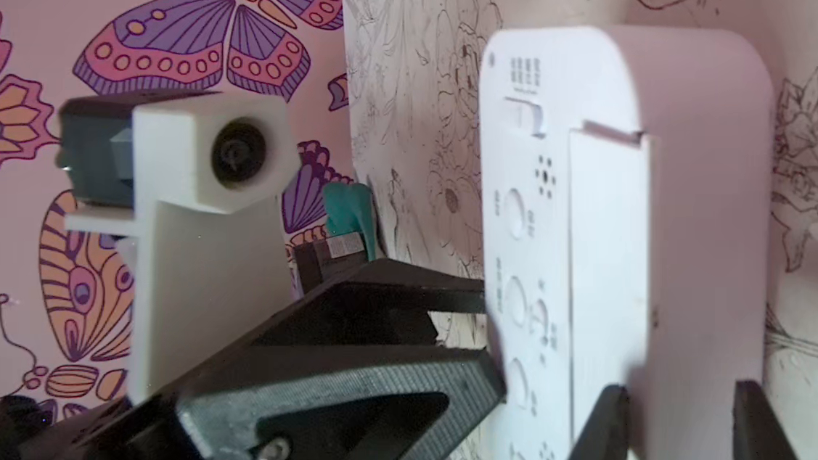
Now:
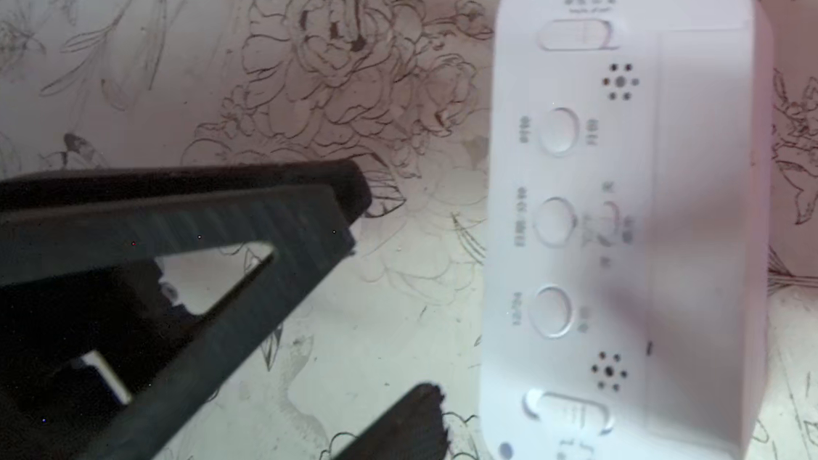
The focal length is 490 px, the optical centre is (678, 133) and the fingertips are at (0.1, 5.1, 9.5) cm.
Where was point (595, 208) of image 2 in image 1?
[534, 302]
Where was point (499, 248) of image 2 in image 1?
[492, 308]
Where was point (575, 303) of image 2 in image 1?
[528, 385]
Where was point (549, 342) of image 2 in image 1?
[518, 410]
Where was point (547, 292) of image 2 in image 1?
[515, 362]
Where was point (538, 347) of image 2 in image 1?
[515, 411]
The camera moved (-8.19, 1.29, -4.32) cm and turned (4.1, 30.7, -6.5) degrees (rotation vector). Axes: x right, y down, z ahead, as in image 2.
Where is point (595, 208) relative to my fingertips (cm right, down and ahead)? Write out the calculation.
In image 1: (534, 302)
Lens distortion: small
Corrected for the turn = (534, 302) rotated by (-4.1, -30.7, 6.5) degrees = (102, 382)
Shift in x = 102 − 595 = -493 px
Pixels from centre = 102 − 678 = -576 px
Depth = (focal length × move right − pixels from centre × move ahead) ÷ shift = (490 × (-8.19) − (-576) × (-4.32)) ÷ (-493) = (-4013.1 − 2488.32) ÷ (-493) = -6501.42 ÷ (-493) = 13.2 cm
Right of the camera = (x − centre x) × depth ÷ focal length = (595 − 678) × 13.2 ÷ 490 = -2.2 cm
Down from the camera = (y − centre y) × depth ÷ focal length = (208 − 133) × 13.2 ÷ 490 = 2.0 cm
Offset = (right, down, depth) − fingertips = (-2.2, 2.0, 13.2) − (0.1, 5.1, 9.5) = (-2.3, -3.1, 3.7) cm
Between the fingers? no
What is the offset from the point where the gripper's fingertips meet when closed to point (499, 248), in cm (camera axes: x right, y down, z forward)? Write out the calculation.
In image 1: (492, 308)
Lens distortion: small
Corrected for the turn = (492, 308) rotated by (-4.1, -30.7, 6.5) degrees = (3, 400)
Shift in x = 3 − 499 = -496 px
Pixels from centre = 3 − 678 = -675 px
Depth = (focal length × move right − pixels from centre × move ahead) ÷ shift = (490 × (-8.19) − (-675) × (-4.32)) ÷ (-496) = (-4013.1 − 2916) ÷ (-496) = -6929.1 ÷ (-496) = 14.0 cm
Right of the camera ≈ -5.1 cm
Down from the camera ≈ 3.1 cm
Offset = (right, down, depth) − fingertips = (-5.1, 3.1, 14.0) − (0.1, 5.1, 9.5) = (-5.2, -2.0, 4.5) cm
Between the fingers? no
